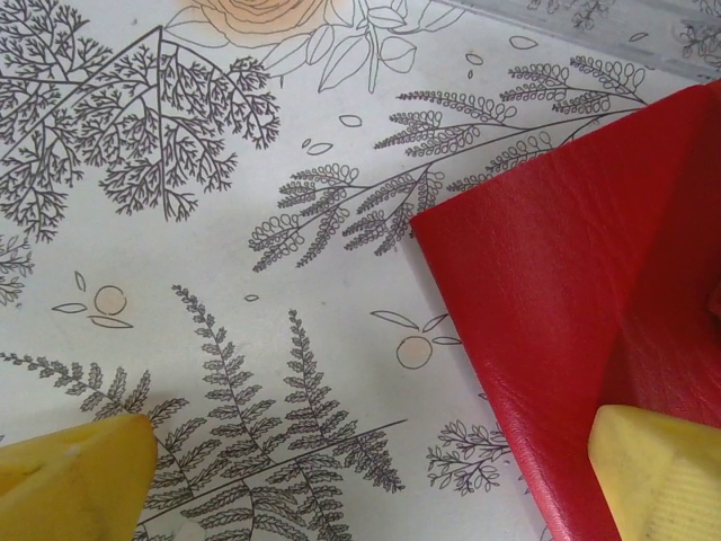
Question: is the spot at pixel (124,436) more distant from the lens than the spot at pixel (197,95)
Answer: no

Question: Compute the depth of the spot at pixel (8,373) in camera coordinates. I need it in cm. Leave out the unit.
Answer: 10.2

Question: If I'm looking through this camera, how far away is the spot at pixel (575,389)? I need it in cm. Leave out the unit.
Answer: 9.5

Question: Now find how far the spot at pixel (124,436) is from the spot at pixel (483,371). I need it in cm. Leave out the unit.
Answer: 7.5

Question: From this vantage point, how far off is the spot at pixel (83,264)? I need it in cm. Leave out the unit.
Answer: 10.4

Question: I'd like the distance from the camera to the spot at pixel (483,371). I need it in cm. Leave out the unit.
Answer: 9.7

